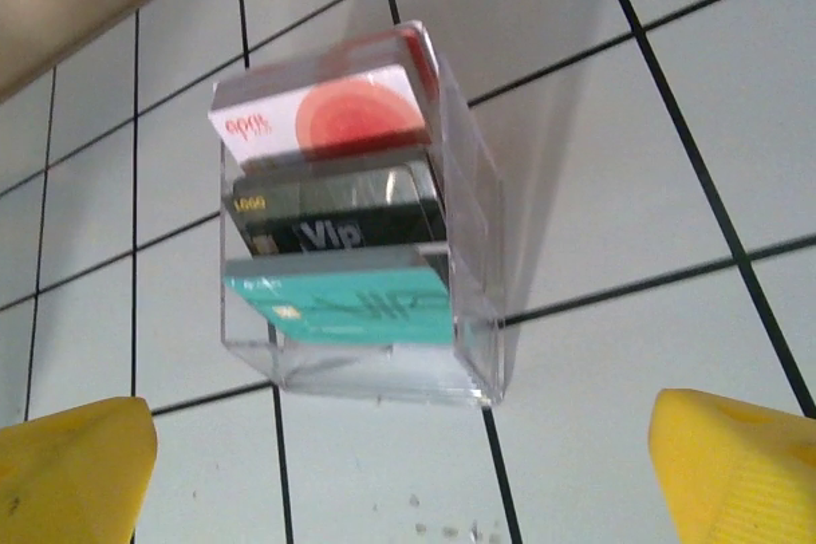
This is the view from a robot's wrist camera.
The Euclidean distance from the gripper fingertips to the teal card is 10.3 cm.
